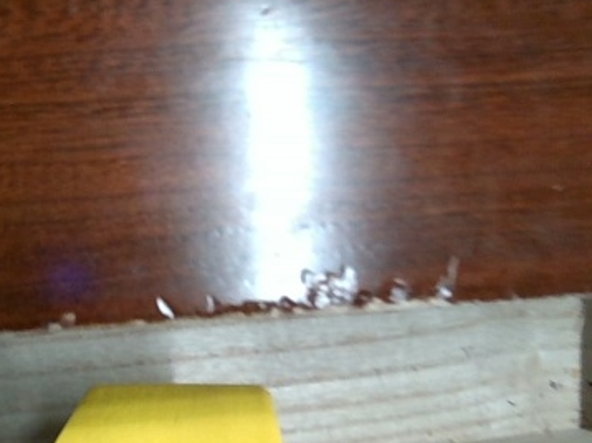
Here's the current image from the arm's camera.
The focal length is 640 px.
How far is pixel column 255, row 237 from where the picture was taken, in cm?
approximately 15 centimetres
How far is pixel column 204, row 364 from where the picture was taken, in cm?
approximately 23 centimetres
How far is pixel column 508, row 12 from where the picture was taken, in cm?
approximately 17 centimetres
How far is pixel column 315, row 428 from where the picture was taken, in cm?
approximately 24 centimetres
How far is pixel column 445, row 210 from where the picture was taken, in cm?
approximately 16 centimetres
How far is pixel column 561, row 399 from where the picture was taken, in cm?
approximately 28 centimetres
